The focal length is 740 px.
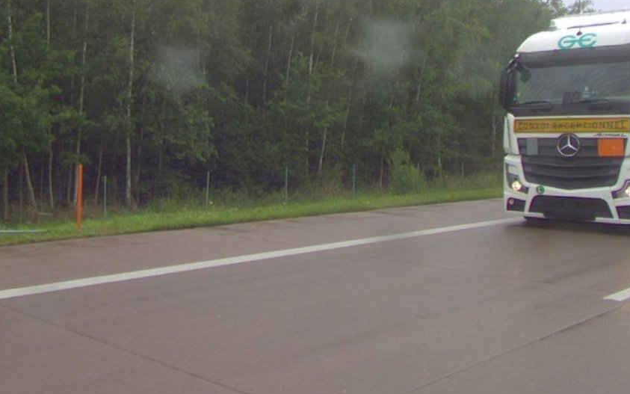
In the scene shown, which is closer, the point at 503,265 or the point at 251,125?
the point at 503,265

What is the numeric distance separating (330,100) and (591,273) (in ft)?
106

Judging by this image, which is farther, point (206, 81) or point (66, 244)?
point (206, 81)

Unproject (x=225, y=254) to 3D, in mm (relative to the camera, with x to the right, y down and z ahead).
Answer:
(-1166, 712, 9590)

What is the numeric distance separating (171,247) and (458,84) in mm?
43937

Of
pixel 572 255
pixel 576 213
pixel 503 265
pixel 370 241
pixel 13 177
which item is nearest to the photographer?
pixel 503 265

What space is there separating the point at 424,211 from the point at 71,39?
1803 centimetres

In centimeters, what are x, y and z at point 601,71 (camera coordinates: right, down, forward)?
(533, -234, 1538)

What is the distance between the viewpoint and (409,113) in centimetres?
4513

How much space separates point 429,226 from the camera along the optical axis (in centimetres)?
1337

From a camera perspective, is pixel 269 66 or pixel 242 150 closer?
pixel 242 150

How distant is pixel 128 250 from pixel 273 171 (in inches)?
1010

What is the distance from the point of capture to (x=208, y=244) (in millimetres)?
10438

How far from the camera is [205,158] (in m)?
30.8

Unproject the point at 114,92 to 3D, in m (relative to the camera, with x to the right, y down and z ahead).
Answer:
(-8.24, -4.14, 29.65)

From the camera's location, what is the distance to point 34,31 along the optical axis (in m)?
28.0

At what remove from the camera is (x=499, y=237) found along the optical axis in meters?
12.2

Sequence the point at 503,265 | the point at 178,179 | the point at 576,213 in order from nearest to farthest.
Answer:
the point at 503,265 < the point at 576,213 < the point at 178,179

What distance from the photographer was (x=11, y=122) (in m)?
24.5

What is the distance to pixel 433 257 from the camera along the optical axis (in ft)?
32.1

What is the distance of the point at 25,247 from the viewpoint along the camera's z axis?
31.1ft

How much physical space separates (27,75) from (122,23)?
5801 mm

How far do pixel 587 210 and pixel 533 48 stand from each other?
9.69 ft
